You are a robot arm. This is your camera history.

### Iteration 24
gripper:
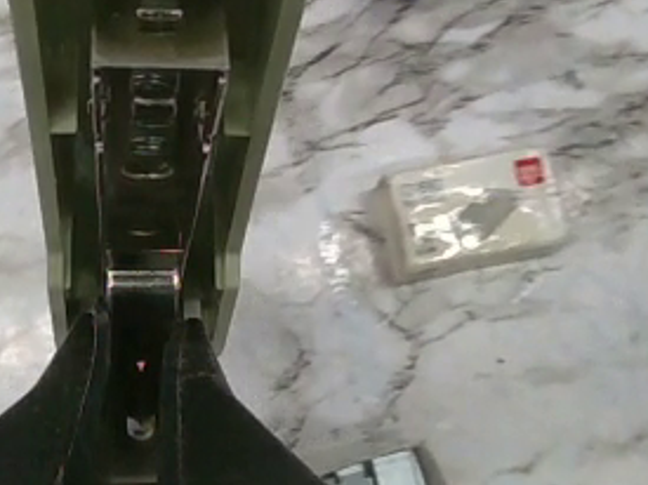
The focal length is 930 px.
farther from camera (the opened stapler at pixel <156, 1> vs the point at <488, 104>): point at <488, 104>
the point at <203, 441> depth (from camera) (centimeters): 9.2

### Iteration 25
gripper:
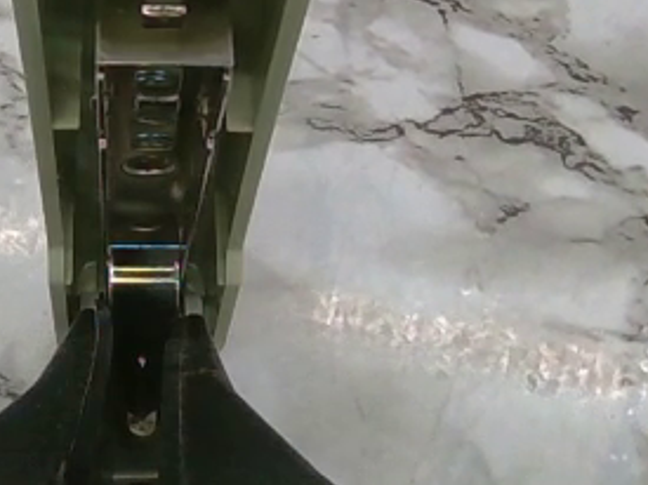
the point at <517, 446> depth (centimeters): 20.3
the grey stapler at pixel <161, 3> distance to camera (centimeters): 8.9
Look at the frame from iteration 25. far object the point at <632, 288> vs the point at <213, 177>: point at <632, 288>
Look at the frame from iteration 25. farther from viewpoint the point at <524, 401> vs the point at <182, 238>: point at <524, 401>
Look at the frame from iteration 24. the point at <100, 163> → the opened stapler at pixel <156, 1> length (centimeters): 3.0
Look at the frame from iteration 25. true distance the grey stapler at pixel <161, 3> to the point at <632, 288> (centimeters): 15.3
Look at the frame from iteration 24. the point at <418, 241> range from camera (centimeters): 28.8
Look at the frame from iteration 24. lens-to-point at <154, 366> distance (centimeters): 11.9
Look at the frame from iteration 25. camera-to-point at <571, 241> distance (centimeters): 21.1
